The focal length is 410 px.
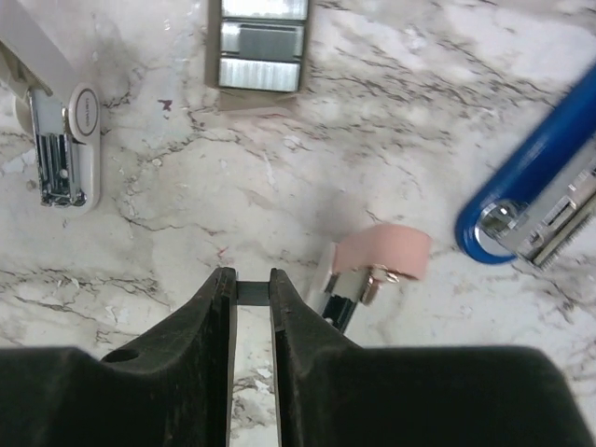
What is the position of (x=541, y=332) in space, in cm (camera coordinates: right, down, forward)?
(13.2, 5.9, 22.9)

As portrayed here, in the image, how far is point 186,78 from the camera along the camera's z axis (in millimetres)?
183

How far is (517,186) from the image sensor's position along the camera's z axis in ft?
0.632

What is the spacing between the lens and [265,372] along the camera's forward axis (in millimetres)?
238

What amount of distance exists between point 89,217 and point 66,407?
19.7cm

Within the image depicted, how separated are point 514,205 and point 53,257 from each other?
23.6 cm

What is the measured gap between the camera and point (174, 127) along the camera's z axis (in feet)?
0.624

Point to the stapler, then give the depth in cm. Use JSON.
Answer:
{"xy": [564, 140], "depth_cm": 18.3}

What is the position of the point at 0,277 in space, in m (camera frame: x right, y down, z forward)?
(-0.170, 0.031, 0.216)

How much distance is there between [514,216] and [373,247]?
0.286 feet

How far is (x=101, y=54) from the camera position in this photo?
17.9 cm

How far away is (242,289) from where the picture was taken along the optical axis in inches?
6.18

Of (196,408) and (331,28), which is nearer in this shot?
(196,408)

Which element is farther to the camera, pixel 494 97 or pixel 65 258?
pixel 65 258

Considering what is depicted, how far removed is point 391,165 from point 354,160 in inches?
0.69

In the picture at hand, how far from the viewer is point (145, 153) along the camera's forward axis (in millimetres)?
194

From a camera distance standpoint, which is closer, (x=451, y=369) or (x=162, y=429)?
(x=451, y=369)

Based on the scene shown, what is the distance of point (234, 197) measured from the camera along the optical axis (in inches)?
7.96
